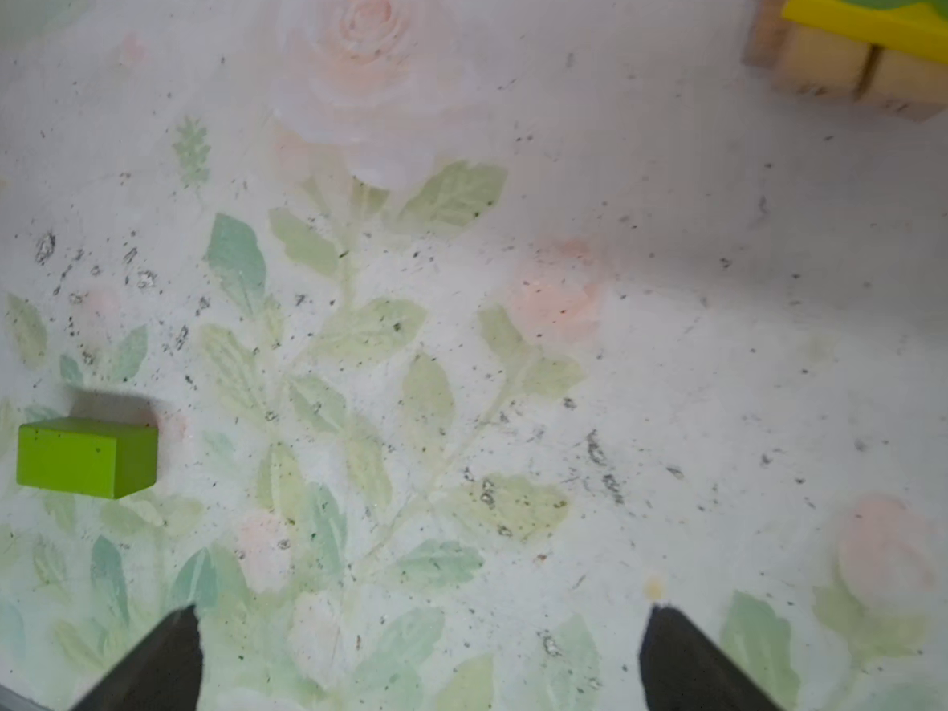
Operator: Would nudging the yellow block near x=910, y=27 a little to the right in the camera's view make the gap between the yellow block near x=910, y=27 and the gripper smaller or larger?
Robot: Larger.
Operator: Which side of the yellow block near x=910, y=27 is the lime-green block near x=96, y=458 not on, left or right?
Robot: Right.
